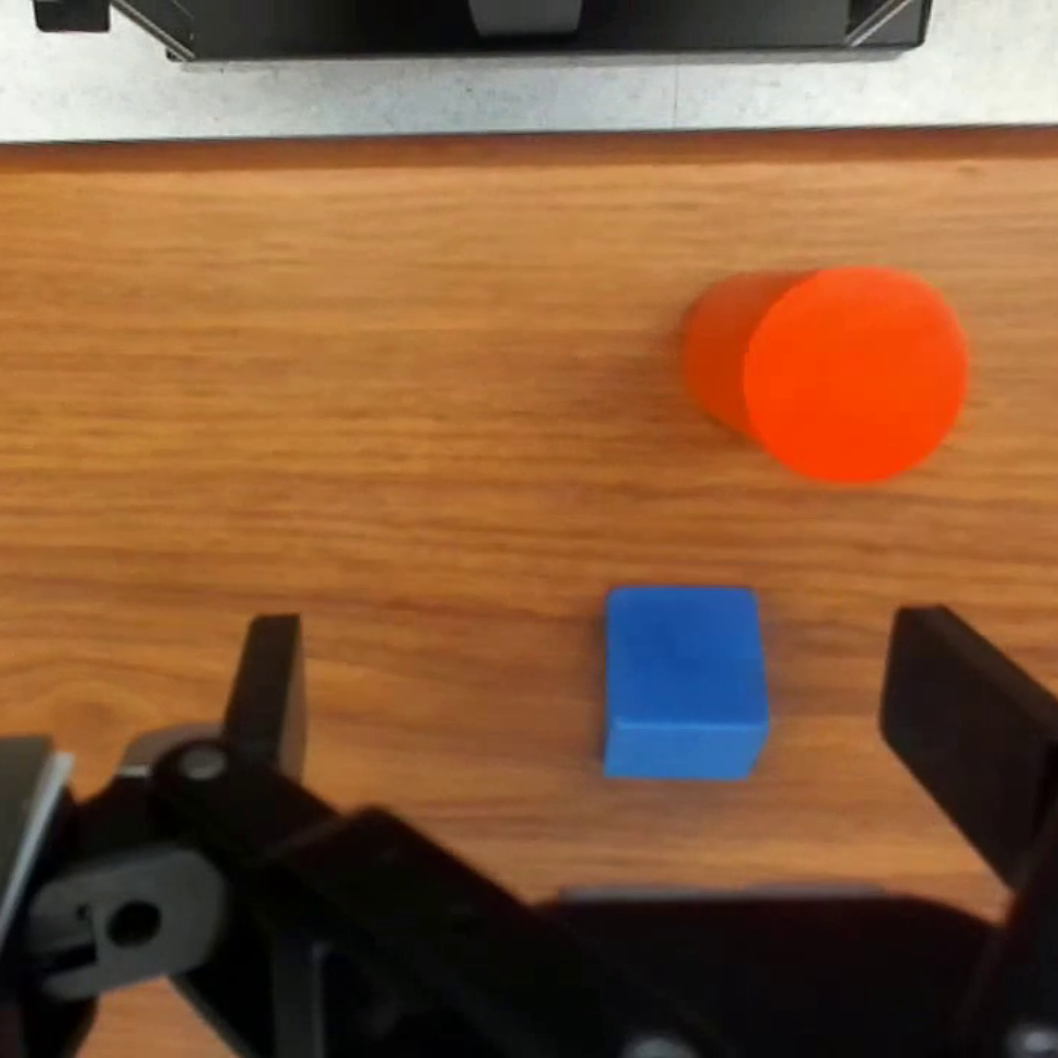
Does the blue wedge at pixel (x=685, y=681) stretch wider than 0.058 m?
No.

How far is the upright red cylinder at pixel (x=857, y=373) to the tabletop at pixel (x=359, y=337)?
Approx. 0.101 m.

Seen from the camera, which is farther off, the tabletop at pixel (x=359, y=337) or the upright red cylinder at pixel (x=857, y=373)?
The tabletop.

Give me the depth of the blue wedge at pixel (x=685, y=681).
Approx. 0.205 m.

